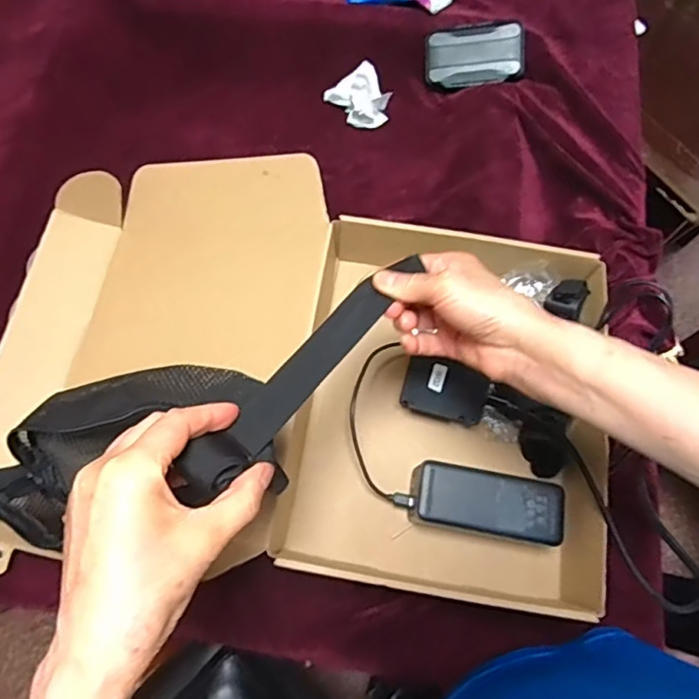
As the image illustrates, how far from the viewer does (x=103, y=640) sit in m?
0.26

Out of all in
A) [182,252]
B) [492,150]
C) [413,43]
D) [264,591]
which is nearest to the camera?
[264,591]

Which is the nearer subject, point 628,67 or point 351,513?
point 351,513

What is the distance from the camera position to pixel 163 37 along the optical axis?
2.540 feet

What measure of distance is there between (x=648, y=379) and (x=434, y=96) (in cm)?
56.5

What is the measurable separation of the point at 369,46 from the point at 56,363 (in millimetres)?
575

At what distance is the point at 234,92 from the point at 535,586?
0.68 meters

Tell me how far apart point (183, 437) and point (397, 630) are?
0.36 meters

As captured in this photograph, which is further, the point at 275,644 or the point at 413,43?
the point at 413,43

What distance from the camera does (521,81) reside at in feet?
2.43

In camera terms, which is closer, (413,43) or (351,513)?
(351,513)

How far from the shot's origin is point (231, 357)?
23.11 inches

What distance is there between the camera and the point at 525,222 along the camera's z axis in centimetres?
68.1

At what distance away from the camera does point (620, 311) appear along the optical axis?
26.11 inches

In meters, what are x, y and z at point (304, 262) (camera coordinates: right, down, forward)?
(-0.046, -0.090, 0.583)

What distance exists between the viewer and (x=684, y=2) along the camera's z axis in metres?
1.37

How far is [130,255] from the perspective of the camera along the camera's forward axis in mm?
643

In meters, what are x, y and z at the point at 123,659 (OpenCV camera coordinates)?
(-0.101, 0.138, 0.261)

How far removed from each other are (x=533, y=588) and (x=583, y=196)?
1.498 ft

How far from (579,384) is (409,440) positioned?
24.8cm

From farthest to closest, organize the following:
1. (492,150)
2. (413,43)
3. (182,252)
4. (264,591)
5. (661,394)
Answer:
(413,43), (492,150), (182,252), (264,591), (661,394)

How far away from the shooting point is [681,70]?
1.50 metres

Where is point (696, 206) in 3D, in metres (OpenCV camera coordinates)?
(0.628, -0.260, 1.062)
